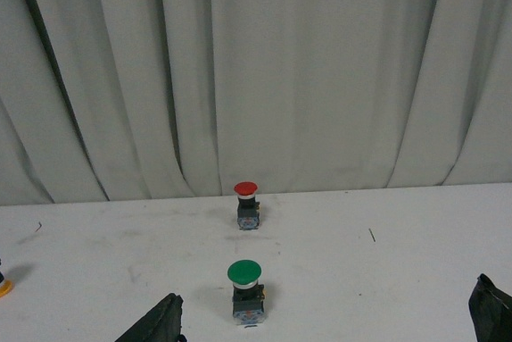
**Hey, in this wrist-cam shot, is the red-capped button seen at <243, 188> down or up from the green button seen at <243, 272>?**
up

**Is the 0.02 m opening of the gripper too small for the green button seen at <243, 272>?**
yep

